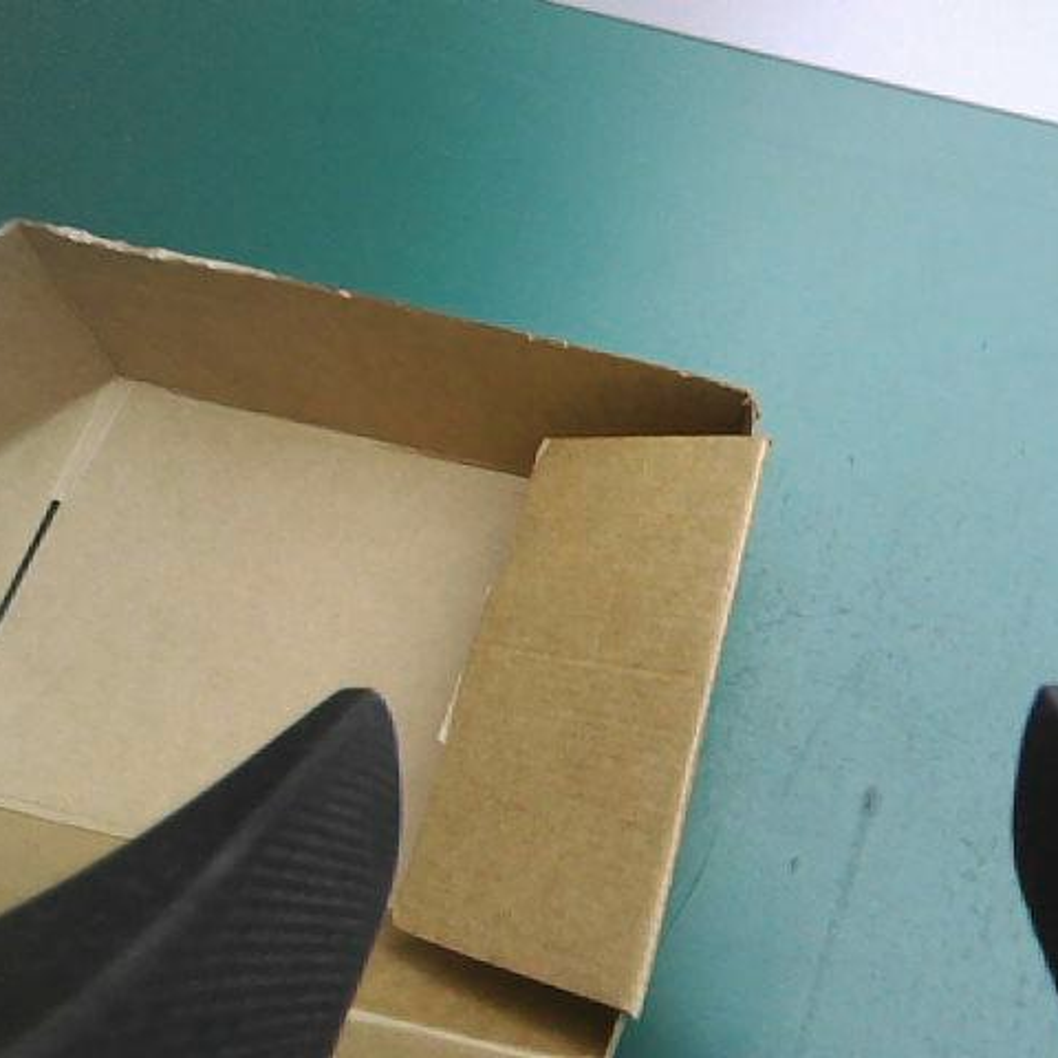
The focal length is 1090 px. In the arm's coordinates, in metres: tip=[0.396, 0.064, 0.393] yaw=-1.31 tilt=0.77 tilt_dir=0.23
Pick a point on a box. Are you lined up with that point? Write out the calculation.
Box: pixel (274, 494)
Spot straight below the gripper: (666, 866)
Offset right in the picture ≈ -0.164 m
Offset up in the picture ≈ 0.152 m
Picture right, in the arm's axes = (cos(yaw), sin(yaw)) = (cos(-1.31), sin(-1.31)) = (0.258, -0.966)
Picture up, in the arm's axes = (-sin(yaw), cos(yaw)) = (0.966, 0.258)
Move = offset right × picture right + offset up × picture up = -0.164 × (0.258, -0.966) + 0.152 × (0.966, 0.258) = (0.105, 0.198) m
Target = tip + move = (0.396, 0.064) + (0.105, 0.198) = (0.501, 0.262) m
Length of the move = √(0.105² + 0.198²) = 0.224 m
Lined up (within 0.02 m)? 0.224 ≥ 0.02, so no
